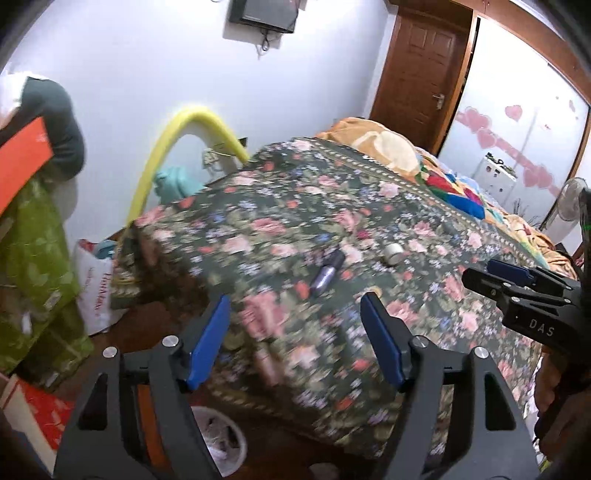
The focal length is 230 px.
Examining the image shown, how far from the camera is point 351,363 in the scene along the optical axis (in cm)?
25.1

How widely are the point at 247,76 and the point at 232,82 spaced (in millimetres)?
107

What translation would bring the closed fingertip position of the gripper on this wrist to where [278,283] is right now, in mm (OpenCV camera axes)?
(-22, 25, 163)

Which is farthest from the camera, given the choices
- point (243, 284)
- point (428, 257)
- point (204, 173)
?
point (204, 173)

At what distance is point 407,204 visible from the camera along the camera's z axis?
0.517m

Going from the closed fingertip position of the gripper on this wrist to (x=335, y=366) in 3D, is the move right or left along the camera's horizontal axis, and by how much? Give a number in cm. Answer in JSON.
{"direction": "right", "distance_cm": 5.2}

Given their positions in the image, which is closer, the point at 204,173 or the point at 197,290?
the point at 197,290

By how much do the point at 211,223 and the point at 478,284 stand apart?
1.207 feet

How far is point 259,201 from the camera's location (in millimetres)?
411

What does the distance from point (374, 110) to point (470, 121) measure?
1.328 metres

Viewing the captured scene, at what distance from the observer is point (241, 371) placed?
0.887 feet

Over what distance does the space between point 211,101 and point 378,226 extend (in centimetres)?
94.5

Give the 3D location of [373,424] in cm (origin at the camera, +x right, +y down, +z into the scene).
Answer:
(10.8, 26.0, 22.2)

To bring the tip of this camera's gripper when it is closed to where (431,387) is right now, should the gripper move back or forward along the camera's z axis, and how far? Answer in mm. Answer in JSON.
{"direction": "back", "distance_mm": 75}

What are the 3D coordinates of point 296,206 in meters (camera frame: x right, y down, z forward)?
(0.001, -0.063, 0.444)

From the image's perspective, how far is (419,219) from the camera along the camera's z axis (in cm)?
49.5

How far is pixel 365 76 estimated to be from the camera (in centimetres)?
201.0

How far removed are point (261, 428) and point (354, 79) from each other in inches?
104.59

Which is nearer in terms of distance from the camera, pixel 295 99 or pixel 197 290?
pixel 197 290

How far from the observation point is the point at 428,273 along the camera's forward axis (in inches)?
15.22

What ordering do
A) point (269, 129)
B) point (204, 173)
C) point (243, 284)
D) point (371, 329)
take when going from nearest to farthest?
point (371, 329) → point (243, 284) → point (204, 173) → point (269, 129)

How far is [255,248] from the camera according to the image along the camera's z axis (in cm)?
32.4

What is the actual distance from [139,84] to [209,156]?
55.6 cm

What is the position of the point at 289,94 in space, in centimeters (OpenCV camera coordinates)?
(-4.5, -95.2, 128.6)

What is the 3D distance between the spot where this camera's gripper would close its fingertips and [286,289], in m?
0.169

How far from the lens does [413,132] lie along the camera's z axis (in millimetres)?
2282

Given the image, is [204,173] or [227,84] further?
[204,173]
